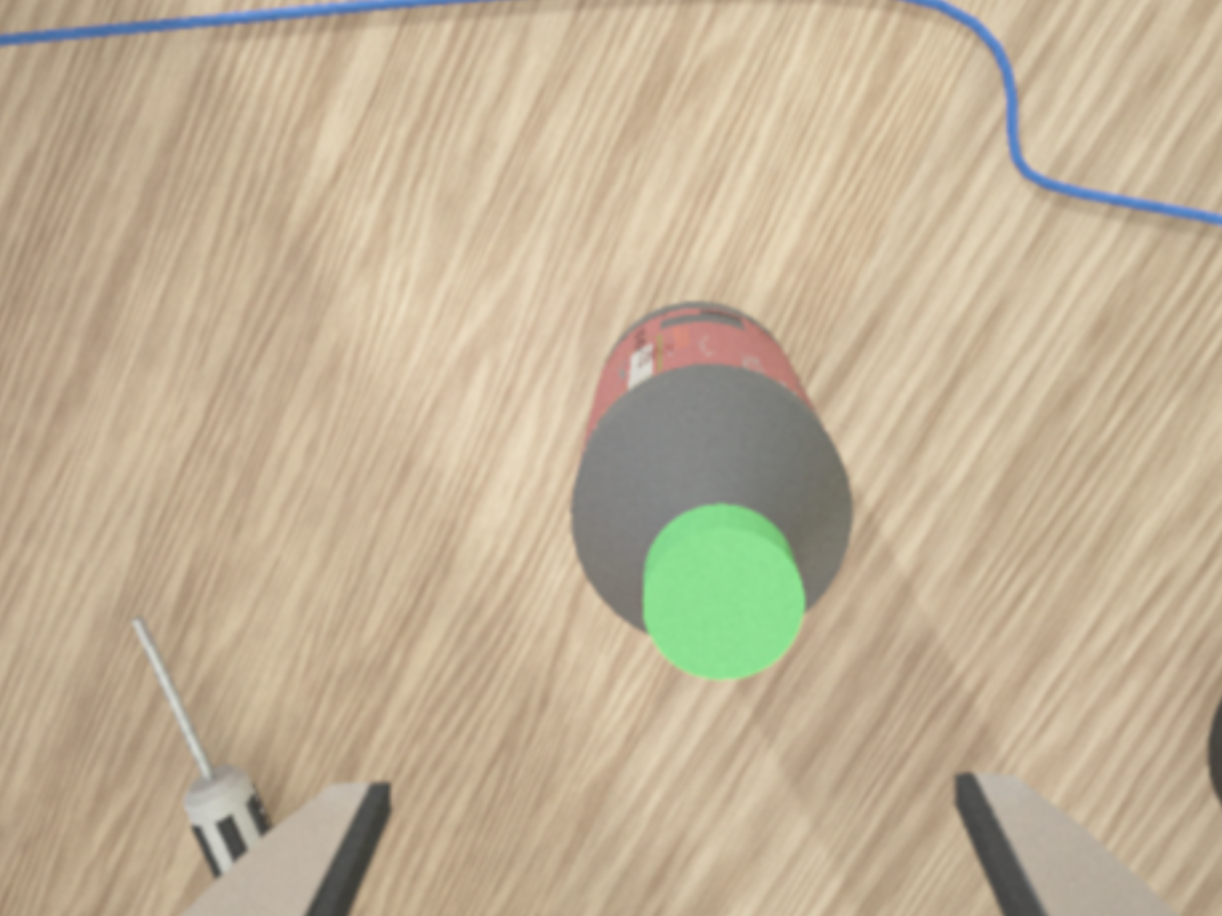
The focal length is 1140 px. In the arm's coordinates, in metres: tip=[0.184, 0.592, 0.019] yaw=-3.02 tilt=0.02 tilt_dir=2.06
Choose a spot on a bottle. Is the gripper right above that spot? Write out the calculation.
Bottle: pixel (709, 491)
Spot straight below the gripper: (669, 569)
Error right in the picture ≈ 0.009 m
Error up in the picture ≈ 0.008 m
Picture right, in the arm's axes = (cos(yaw), sin(yaw)) = (cos(-3.02), sin(-3.02)) = (-0.993, -0.121)
Picture up, in the arm's axes = (-sin(yaw), cos(yaw)) = (0.121, -0.993)
Move = error right * picture right + error up * picture up = 0.009 * (-0.993, -0.121) + 0.008 * (0.121, -0.993) = (-0.008, -0.009) m
New position = tip + move = (0.184, 0.592) + (-0.008, -0.009) = (0.176, 0.583) m
Length of the move = sqrt((-0.008)^2 + (-0.009)^2) = 0.012 m
Lined up (within 0.02 m)? 0.012 < 0.02, so yes
